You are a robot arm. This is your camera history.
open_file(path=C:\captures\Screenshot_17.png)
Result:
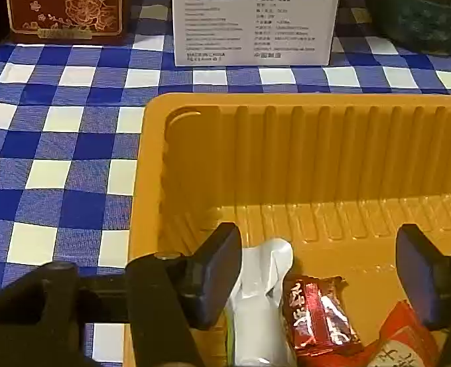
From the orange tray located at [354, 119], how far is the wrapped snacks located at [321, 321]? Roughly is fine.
117 mm
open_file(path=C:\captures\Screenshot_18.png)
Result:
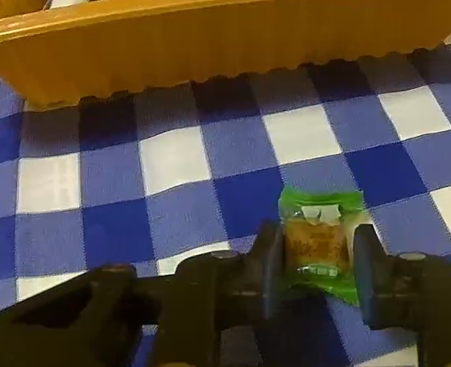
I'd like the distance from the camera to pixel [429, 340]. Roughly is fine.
69 mm
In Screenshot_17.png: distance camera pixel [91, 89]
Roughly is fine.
375 mm
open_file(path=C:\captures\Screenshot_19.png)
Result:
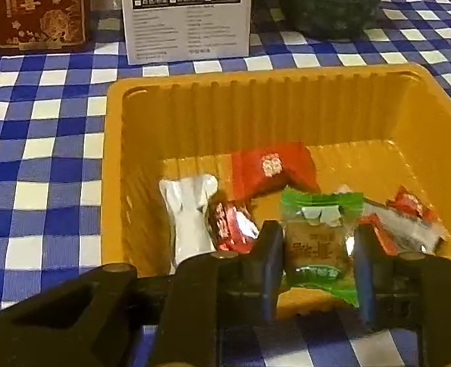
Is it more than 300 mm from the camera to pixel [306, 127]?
yes
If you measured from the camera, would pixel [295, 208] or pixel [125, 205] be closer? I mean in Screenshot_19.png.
pixel [295, 208]
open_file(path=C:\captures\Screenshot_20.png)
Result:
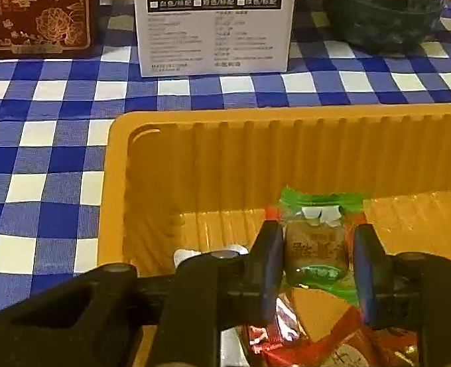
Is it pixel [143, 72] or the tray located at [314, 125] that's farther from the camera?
pixel [143, 72]
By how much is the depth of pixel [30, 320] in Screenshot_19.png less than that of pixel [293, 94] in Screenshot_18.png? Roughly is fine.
140 mm
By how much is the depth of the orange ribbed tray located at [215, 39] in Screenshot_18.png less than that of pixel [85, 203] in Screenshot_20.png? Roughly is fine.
134 mm
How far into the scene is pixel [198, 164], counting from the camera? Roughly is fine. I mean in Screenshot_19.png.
409 mm
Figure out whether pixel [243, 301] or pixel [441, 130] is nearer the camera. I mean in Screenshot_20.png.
pixel [243, 301]
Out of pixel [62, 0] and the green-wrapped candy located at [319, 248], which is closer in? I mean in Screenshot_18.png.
the green-wrapped candy located at [319, 248]
